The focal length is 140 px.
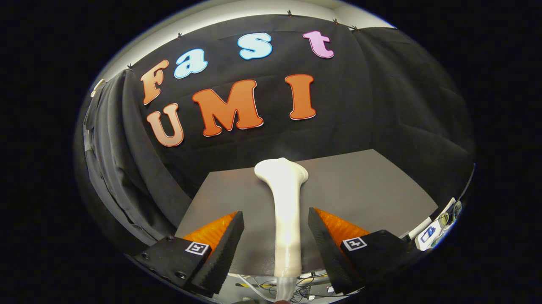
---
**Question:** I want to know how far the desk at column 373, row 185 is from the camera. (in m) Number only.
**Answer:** 0.230

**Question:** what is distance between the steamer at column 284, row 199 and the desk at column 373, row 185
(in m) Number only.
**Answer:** 0.188

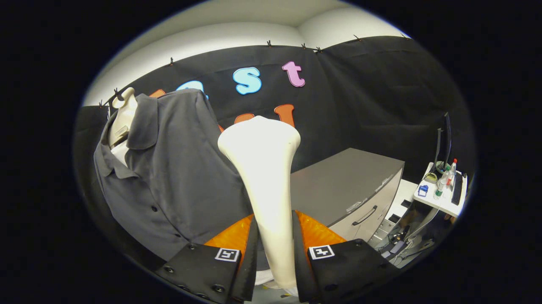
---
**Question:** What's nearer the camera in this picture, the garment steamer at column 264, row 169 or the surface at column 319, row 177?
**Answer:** garment steamer at column 264, row 169

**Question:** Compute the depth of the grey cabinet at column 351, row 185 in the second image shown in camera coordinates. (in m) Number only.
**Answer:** 0.389

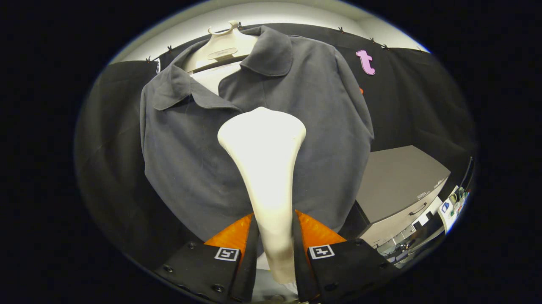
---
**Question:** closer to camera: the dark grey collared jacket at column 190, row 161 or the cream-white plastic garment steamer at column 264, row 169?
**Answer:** cream-white plastic garment steamer

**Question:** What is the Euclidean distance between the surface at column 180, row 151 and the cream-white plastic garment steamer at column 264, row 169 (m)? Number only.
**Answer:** 0.174

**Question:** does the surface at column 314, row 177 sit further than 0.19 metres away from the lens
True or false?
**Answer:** True.

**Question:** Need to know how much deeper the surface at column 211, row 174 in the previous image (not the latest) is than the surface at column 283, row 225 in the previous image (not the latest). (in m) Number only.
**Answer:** 0.141

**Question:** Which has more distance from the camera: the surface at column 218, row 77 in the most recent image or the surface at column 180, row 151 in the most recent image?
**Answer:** surface at column 180, row 151 in the most recent image

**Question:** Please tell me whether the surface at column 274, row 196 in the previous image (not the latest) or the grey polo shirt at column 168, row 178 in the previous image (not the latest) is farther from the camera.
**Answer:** grey polo shirt at column 168, row 178 in the previous image (not the latest)

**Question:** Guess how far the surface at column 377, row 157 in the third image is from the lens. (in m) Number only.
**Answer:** 0.449

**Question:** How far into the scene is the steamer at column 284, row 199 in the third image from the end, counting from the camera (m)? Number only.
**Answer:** 0.222

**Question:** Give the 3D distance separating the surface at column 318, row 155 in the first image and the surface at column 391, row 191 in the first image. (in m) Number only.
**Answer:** 0.777

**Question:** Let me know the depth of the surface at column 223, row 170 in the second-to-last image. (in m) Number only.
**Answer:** 0.250

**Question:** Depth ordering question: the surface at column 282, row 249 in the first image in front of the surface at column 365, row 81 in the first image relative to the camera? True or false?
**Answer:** True.

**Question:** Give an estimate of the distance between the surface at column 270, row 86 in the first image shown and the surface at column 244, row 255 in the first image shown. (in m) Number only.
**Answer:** 0.844

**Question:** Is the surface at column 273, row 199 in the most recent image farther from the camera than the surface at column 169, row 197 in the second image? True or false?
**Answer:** False.

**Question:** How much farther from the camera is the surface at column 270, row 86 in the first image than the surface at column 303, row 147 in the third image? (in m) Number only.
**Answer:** 0.484

